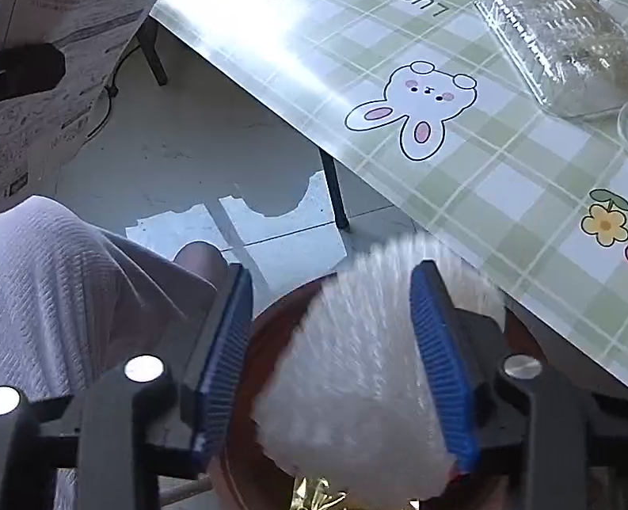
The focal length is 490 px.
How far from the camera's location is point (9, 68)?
0.14 m

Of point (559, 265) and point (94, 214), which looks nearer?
point (559, 265)

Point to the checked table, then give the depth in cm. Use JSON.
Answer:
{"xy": [490, 141], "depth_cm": 30.5}

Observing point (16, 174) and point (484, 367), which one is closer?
point (484, 367)

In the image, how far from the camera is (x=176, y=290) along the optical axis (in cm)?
61.7

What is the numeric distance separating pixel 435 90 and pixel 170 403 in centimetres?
32.1

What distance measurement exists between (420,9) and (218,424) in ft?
1.38

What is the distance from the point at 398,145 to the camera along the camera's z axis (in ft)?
1.05

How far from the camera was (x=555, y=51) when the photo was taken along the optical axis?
30.3cm

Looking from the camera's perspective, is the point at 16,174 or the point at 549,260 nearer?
the point at 16,174

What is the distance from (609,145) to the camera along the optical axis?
0.28 metres

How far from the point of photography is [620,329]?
0.22m

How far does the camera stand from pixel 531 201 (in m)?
0.28

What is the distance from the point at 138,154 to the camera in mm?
1111

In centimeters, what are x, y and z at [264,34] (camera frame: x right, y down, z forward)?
(-4.9, -20.6, 42.6)

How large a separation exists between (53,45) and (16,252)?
236 millimetres

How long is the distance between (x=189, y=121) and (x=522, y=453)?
1171mm

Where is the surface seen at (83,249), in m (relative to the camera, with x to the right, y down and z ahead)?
(-0.196, 0.003, 0.385)
